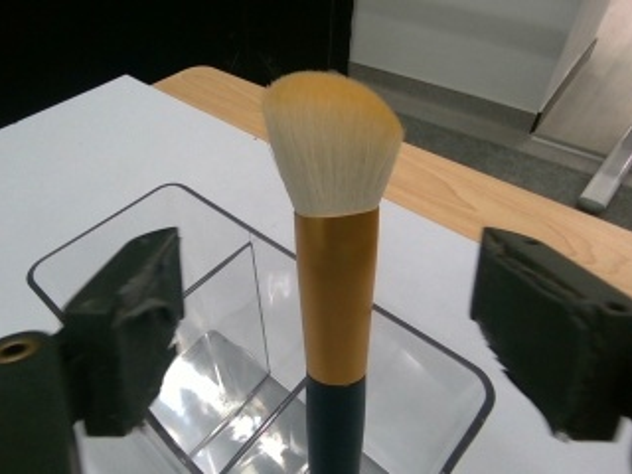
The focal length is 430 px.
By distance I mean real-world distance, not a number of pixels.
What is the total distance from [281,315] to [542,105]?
165.7 cm

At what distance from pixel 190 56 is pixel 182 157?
797mm

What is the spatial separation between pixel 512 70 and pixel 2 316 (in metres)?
1.660

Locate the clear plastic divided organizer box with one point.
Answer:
[265,326]

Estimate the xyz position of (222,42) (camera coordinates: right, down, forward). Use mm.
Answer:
(-245, -507, 1100)

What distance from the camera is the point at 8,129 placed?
14.59 inches

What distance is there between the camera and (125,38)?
0.826m

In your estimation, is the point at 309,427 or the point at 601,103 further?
the point at 601,103

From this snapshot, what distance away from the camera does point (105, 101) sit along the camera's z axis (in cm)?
40.6

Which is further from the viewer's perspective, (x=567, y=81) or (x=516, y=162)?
(x=567, y=81)

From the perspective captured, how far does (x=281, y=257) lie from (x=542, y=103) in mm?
1665

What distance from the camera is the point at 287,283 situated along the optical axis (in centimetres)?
14.6

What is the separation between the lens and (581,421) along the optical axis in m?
0.071

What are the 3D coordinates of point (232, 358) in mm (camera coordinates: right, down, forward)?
(-39, 56, 197)

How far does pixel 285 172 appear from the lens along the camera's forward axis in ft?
0.320

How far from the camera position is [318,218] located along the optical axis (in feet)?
0.326

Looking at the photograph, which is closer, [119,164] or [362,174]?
[362,174]

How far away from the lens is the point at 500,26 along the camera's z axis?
4.771ft
